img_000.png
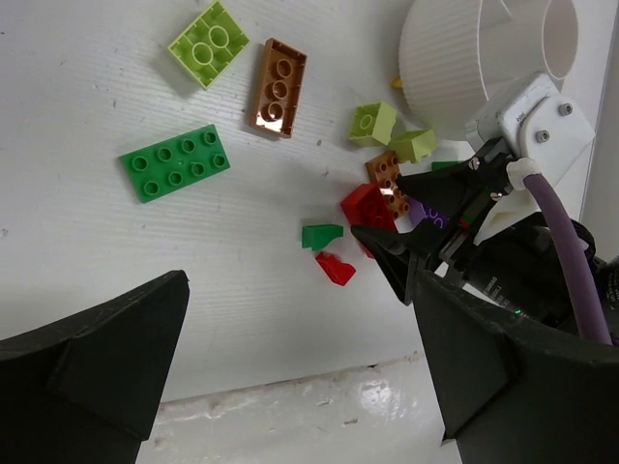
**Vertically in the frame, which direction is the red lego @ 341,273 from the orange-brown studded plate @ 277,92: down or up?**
down

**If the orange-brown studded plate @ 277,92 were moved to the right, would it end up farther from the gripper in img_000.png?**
no

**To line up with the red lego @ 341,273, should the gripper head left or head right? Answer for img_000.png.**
right

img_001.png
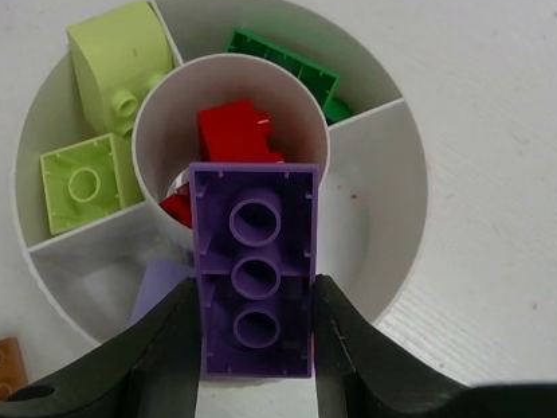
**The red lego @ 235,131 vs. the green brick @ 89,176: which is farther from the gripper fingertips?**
green brick

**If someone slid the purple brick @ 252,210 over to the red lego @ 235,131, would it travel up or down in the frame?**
up

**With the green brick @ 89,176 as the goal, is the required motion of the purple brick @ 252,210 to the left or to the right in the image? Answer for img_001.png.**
left

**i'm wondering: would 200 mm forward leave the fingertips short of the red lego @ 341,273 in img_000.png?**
no

